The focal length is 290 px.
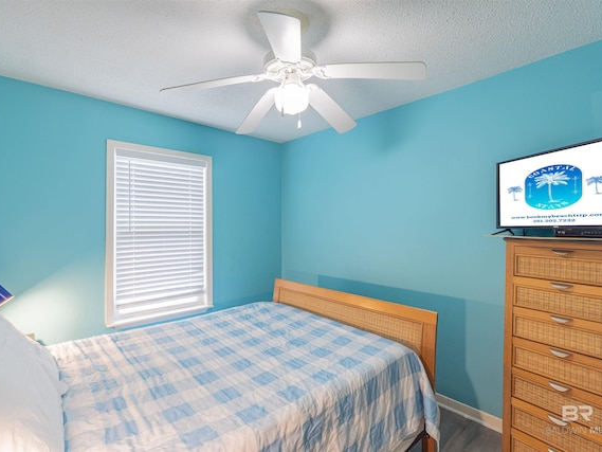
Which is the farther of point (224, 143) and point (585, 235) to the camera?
point (224, 143)

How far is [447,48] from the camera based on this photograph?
5.86 feet

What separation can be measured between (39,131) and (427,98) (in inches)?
122

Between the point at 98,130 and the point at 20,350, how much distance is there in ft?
6.19

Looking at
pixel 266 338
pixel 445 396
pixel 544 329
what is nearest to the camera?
pixel 544 329

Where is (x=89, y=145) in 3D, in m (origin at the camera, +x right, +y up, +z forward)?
(-1.78, 0.67, 2.38)

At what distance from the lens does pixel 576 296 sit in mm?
1478

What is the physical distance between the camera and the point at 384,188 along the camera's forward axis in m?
2.78

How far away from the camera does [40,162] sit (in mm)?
2163

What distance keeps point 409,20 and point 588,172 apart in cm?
121

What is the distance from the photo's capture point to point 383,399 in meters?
1.56

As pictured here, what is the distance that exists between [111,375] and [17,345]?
0.44 m

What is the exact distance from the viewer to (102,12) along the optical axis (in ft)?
4.72

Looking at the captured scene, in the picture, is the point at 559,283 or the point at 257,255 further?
the point at 257,255

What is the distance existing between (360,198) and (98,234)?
2.43 meters

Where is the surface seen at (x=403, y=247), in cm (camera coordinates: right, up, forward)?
(93, -19, 264)

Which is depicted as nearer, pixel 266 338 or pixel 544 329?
pixel 544 329

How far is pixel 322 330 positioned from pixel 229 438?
1.14m

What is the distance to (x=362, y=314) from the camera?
2231 millimetres

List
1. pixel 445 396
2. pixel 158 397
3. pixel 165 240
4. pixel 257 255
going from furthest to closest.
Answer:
1. pixel 257 255
2. pixel 165 240
3. pixel 445 396
4. pixel 158 397

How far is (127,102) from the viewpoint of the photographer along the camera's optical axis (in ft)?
8.16

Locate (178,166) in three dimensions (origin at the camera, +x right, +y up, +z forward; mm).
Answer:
(-1257, 606, 2919)

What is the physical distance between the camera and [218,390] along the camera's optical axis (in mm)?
1375
